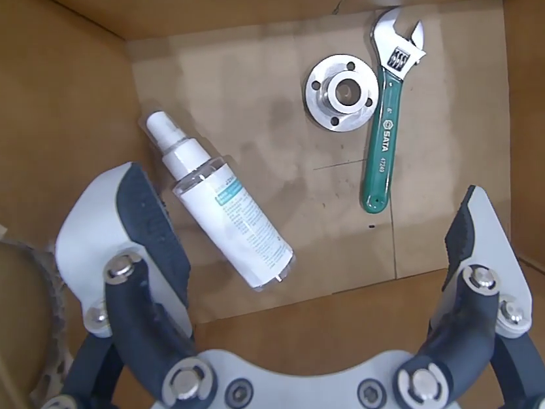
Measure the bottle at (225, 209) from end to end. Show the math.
Actual size: about 13.5 cm
Opposite edges: (149, 114), (282, 280)
Size in the image = sqrt((282 - 149)^2 + (280 - 114)^2) = 213 px
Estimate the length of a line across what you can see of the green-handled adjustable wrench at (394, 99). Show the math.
Actual size: about 12.9 cm
Opposite edges: (387, 203), (399, 34)
Size in the image = sqrt((399 - 387)^2 + (203 - 34)^2) = 169 px
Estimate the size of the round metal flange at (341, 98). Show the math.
Actual size: about 5.5 cm
Opposite edges: (341, 54), (341, 131)
Size in the image = 131 - 54 = 77 px
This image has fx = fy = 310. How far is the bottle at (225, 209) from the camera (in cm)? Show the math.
Depth = focal length * actual size / size in the image = 310 * 13.5 / 213 = 19.6 cm
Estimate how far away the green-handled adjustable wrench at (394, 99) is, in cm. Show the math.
Depth = focal length * actual size / size in the image = 310 * 12.9 / 169 = 23.7 cm
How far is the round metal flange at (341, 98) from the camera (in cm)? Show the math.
Depth = focal length * actual size / size in the image = 310 * 5.5 / 77 = 22.1 cm
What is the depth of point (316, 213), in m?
0.254
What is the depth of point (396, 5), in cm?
22.5
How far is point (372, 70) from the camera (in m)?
0.236
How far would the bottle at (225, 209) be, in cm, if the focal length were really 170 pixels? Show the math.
Depth = focal length * actual size / size in the image = 170 * 13.5 / 213 = 10.8 cm
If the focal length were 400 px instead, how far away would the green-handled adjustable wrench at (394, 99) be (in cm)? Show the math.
Depth = focal length * actual size / size in the image = 400 * 12.9 / 169 = 30.5 cm
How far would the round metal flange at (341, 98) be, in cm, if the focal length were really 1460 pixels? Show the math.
Depth = focal length * actual size / size in the image = 1460 * 5.5 / 77 = 104.3 cm
